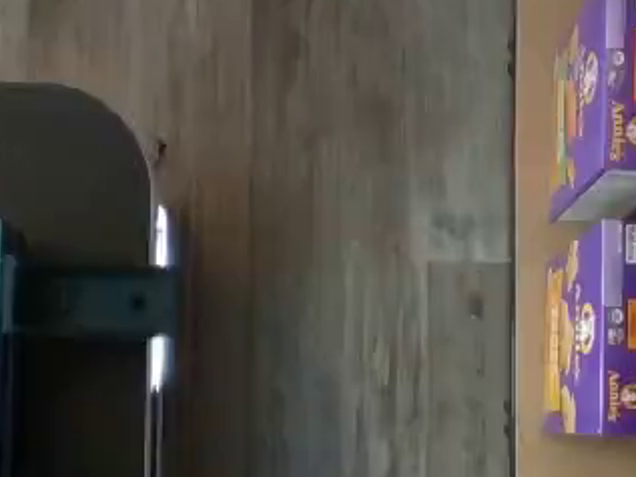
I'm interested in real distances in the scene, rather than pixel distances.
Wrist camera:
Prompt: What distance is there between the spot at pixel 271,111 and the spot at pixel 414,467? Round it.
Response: around 13 inches

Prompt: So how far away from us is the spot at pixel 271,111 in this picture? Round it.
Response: around 41 inches

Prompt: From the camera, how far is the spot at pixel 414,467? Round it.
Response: around 39 inches

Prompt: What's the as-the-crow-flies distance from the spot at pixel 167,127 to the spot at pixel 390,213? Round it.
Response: around 8 inches

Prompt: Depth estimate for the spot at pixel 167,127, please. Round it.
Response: around 41 inches

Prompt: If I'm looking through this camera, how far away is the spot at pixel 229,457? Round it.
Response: around 39 inches

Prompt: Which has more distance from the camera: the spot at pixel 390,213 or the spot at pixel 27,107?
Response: the spot at pixel 390,213

